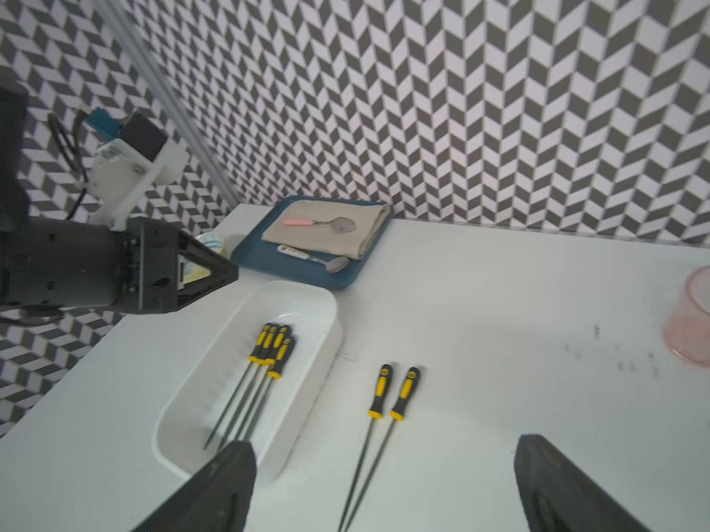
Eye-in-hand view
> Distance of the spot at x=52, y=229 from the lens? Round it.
19 cm
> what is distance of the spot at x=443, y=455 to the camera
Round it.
31 cm
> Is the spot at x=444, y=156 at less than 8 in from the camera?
nope
